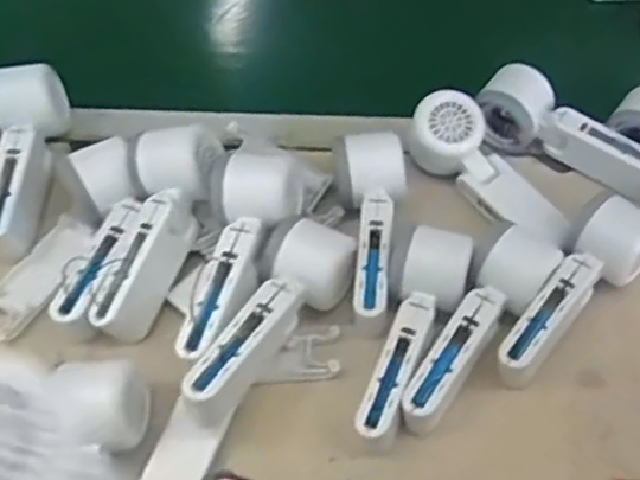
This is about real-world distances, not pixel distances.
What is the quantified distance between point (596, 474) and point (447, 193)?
10.10 inches

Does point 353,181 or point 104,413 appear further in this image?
point 353,181

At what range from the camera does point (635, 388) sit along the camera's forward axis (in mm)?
462

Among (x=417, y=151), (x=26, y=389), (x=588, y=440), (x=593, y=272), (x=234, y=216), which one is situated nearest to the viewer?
(x=26, y=389)

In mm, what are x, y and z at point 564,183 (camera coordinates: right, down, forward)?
(208, -49, 572)

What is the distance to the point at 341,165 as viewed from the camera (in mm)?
556

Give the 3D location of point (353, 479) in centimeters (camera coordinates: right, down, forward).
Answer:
(2.4, 15.7, 45.8)

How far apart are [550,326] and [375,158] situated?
0.192 meters

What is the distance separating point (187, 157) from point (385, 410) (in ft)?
0.800

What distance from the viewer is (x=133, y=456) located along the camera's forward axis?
0.469 meters

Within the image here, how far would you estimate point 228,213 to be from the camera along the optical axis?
1.747ft

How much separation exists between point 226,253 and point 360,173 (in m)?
0.124

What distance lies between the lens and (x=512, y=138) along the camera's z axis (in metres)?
0.584

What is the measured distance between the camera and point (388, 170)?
0.555 meters

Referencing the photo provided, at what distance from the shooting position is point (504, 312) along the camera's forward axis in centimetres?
49.3

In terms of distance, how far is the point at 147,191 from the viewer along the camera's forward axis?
1.840 ft

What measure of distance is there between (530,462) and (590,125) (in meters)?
0.280

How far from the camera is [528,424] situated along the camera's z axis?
1.498 feet

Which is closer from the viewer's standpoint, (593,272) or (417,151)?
(593,272)

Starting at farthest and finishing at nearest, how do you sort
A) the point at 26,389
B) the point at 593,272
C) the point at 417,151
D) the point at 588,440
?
the point at 417,151 → the point at 593,272 → the point at 588,440 → the point at 26,389

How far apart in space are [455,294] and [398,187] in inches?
4.08

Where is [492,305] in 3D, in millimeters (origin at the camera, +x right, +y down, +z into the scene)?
(121, 45, 475)
